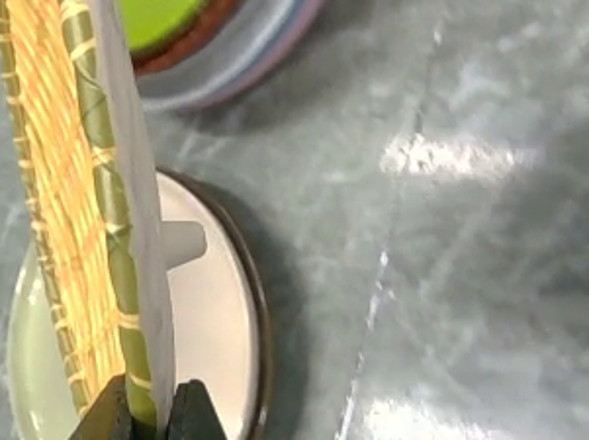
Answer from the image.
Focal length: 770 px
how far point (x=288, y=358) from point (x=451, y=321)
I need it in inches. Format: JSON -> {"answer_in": 3.5}
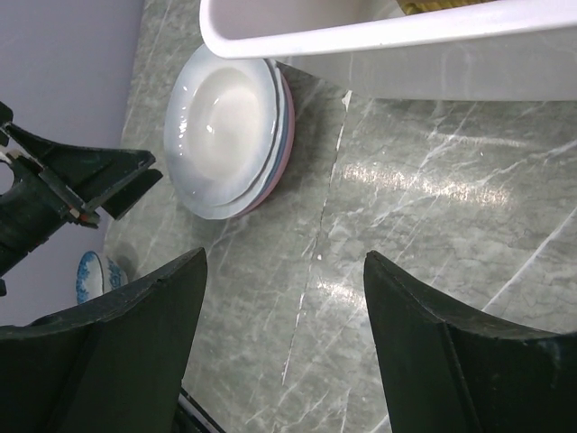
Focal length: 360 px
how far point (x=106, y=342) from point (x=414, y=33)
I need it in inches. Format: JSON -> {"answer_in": 5.6}
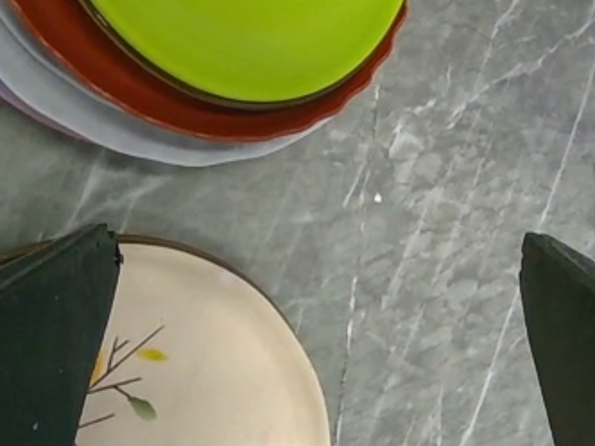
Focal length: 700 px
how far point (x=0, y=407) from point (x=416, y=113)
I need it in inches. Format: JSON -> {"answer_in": 12.3}
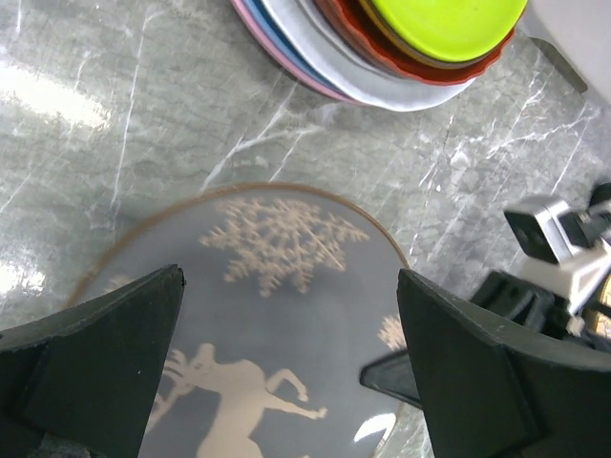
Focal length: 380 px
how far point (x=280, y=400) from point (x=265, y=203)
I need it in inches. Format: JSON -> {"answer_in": 4.7}
